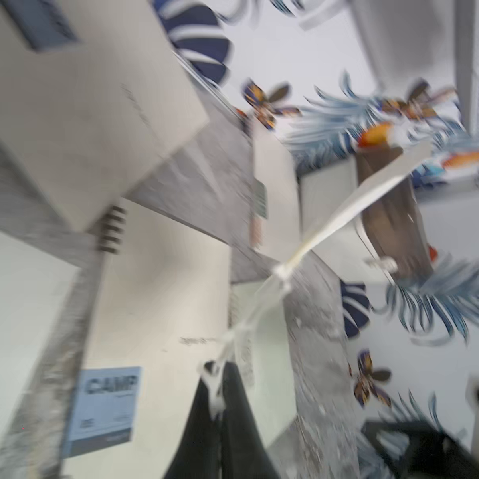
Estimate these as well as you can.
- Moving forward 20in along where it's aimed, does the hand stay short of the cream-beige card notebook cover at pixel (67, 74)? Reply YES or NO.
= NO
- How far left or right should I steer the arm to line up with the cream-beige card notebook cover at pixel (67, 74)? Report lengths in inches. Number only. Positive means right.
= -5.9
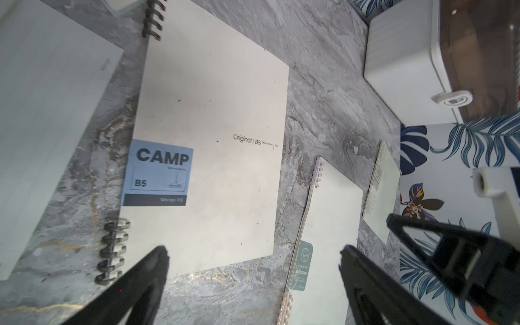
- Moving forward 10in along where it's aimed, does the hand stay short of the teal label at pixel (302, 264)? Reply YES or NO.
= NO
- How far left or right should I steer the arm to line up with the teal label at pixel (302, 264)? Report lengths in inches. Number only. Use signs: + is right.
= 2.9
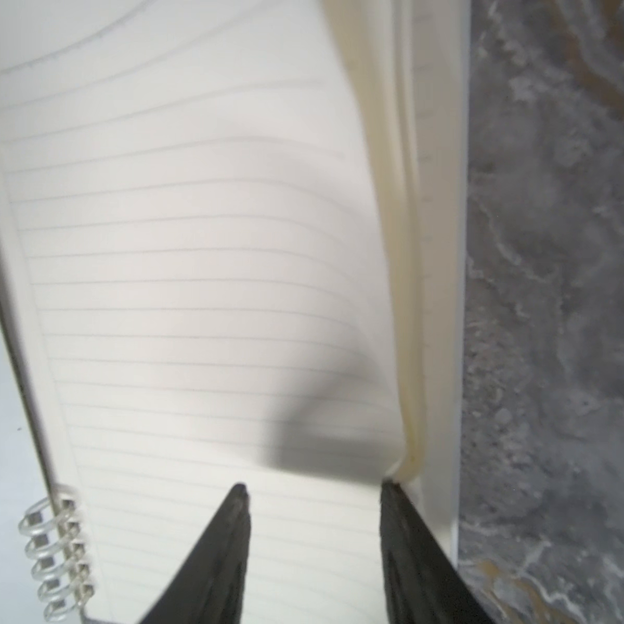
- Moving forward 0.5in along where it's aimed, does the hand stay short of the page at pixel (189, 228)? Reply YES or NO.
= YES
- How far left or right should I steer the arm to line up with the page at pixel (189, 228)? Report lengths in inches. Number only. Count right as positive.
= -1.3
